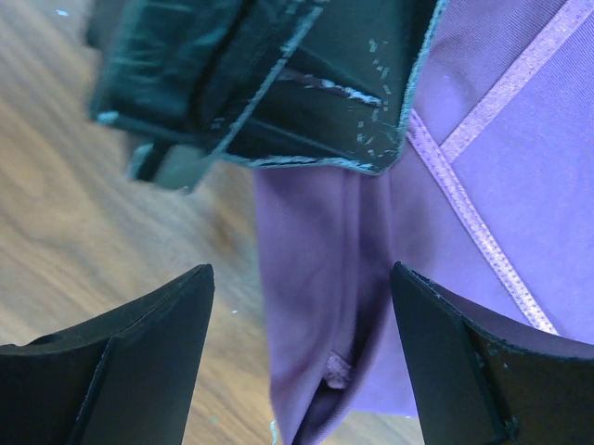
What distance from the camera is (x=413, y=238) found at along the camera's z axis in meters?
0.16

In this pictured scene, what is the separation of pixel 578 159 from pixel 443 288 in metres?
0.08

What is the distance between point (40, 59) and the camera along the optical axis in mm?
137

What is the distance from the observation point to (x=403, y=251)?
0.16 m

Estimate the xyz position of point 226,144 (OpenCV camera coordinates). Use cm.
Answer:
(-1.6, -1.8, 7.6)

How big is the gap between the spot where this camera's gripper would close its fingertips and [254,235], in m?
0.03

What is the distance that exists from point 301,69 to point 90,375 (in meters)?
0.07

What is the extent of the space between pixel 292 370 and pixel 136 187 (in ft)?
0.36

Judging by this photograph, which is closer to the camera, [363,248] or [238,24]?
[238,24]

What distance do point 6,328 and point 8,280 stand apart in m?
0.03

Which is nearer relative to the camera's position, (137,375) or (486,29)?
(137,375)

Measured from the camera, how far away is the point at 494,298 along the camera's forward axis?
0.561 feet

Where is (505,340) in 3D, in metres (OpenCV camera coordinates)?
(0.040, 0.023, 0.073)

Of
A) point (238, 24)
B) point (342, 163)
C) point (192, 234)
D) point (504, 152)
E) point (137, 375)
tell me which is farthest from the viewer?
point (192, 234)

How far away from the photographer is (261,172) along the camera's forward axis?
148 millimetres

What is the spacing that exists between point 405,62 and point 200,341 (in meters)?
0.11

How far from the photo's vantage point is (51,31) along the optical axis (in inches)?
5.22

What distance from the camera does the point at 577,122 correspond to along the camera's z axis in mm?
137

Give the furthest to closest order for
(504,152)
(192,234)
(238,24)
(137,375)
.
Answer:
(192,234)
(504,152)
(137,375)
(238,24)

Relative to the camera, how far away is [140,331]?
84 mm

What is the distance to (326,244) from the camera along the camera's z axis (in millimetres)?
159

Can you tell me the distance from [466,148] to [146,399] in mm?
137

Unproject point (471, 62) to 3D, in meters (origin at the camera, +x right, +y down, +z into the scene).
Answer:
(0.060, -0.060, 0.130)

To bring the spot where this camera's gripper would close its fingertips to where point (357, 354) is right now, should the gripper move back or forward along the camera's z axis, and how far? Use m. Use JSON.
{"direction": "forward", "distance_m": 0.019}

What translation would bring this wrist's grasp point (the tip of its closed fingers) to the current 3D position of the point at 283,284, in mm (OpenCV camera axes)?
(-8, 7, 17)

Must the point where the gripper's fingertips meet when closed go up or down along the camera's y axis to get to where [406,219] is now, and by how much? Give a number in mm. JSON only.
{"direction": "up", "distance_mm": 22}

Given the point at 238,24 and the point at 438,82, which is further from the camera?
the point at 438,82
